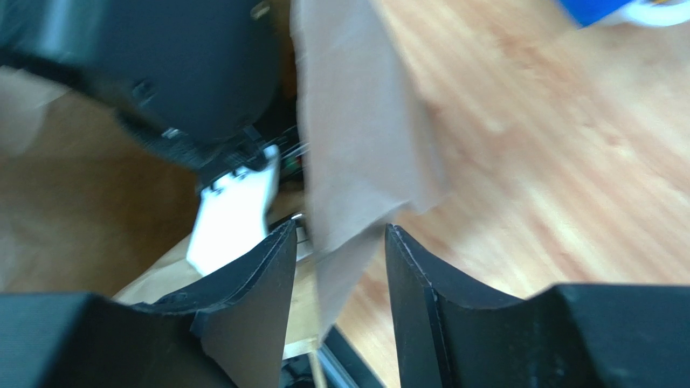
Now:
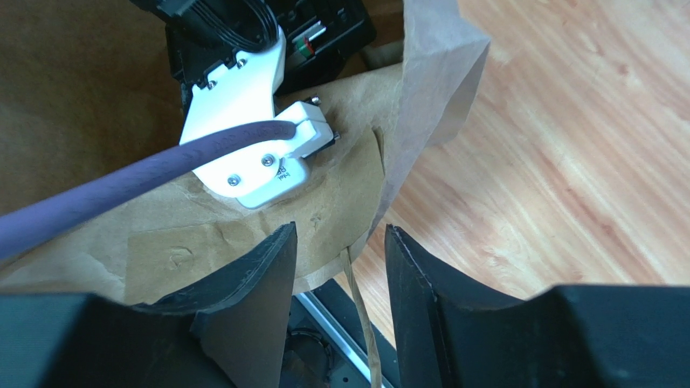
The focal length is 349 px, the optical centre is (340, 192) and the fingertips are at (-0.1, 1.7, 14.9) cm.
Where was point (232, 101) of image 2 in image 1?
[231, 213]
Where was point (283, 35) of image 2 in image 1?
[277, 154]
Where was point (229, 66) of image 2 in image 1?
[233, 176]
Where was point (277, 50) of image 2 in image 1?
[270, 170]
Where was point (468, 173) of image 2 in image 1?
[463, 234]
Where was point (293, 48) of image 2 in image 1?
[284, 164]
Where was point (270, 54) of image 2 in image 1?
[264, 173]
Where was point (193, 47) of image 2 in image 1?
[205, 159]
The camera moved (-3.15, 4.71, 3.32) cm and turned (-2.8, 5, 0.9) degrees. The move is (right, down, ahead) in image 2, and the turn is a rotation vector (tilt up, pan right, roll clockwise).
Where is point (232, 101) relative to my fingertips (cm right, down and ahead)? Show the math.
Same point in image 1: (231, 213)
Lens distortion: small
With the camera's turn undone = (231, 213) rotated by (2.8, -5, -0.9) degrees = (197, 198)
Parallax in y = 198 − 101 = 97 px
Pixels from centre = 198 − 192 = 6 px
Depth = (focal length × move down − pixels from centre × move ahead) ÷ parallax = (349 × 4.71 − 6 × 3.32) ÷ 97 = (1643.79 − 19.92) ÷ 97 = 1623.87 ÷ 97 = 16.7 cm
Right of the camera = (x − centre x) × depth ÷ focal length = (232 − 340) × 16.7 ÷ 349 = -5.2 cm
Down from the camera = (y − centre y) × depth ÷ focal length = (101 − 192) × 16.7 ÷ 349 = -4.4 cm
Offset = (right, down, depth) − fingertips = (-5.2, -4.4, 16.7) − (-0.1, 1.7, 14.9) = (-5.1, -6.1, 1.8) cm
Would the fingertips close on that exact spot? no
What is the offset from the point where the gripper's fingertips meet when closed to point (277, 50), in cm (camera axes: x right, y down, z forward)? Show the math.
Same point in image 1: (270, 170)
Lens distortion: small
With the camera's turn undone = (270, 170) rotated by (2.8, -5, -0.9) degrees = (237, 154)
Parallax in y = 154 − 50 = 104 px
Pixels from centre = 154 − 192 = -38 px
Depth = (focal length × move down − pixels from centre × move ahead) ÷ parallax = (349 × 4.71 − (-38) × 3.32) ÷ 104 = (1643.79 − (-126.16)) ÷ 104 = 1769.95 ÷ 104 = 17.0 cm
Right of the camera = (x − centre x) × depth ÷ focal length = (277 − 340) × 17.0 ÷ 349 = -3.1 cm
Down from the camera = (y − centre y) × depth ÷ focal length = (50 − 192) × 17.0 ÷ 349 = -6.9 cm
Offset = (right, down, depth) − fingertips = (-3.1, -6.9, 17.0) − (-0.1, 1.7, 14.9) = (-3.0, -8.6, 2.1) cm
Would the fingertips close on that exact spot? no
